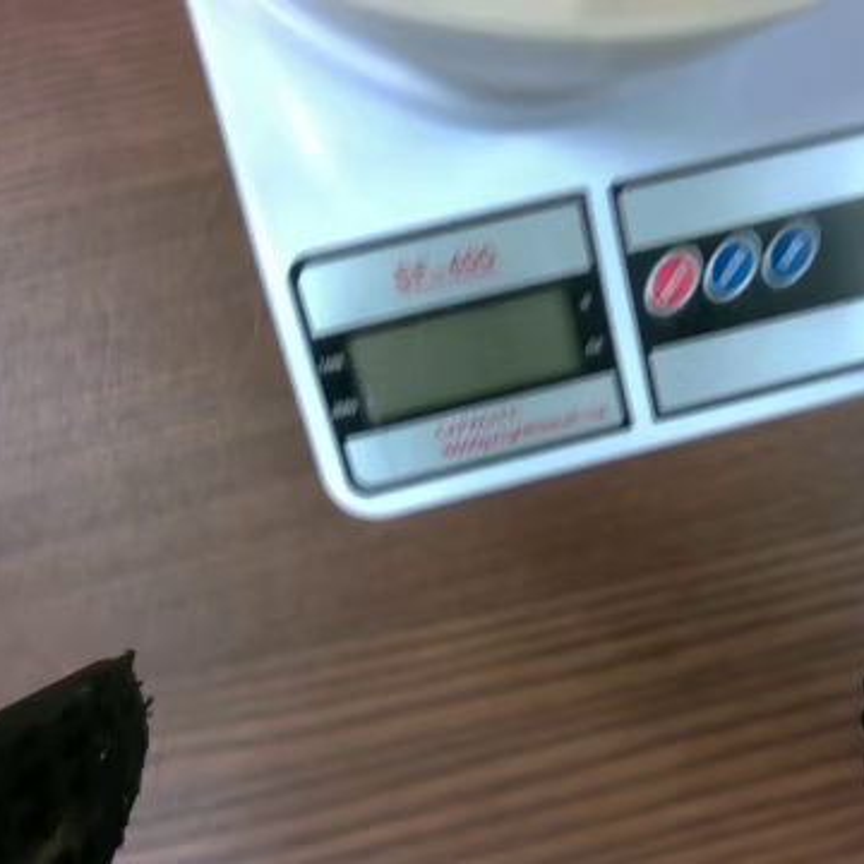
how far from the scale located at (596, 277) are the gripper tips right now
In m, please. Answer: about 0.108 metres
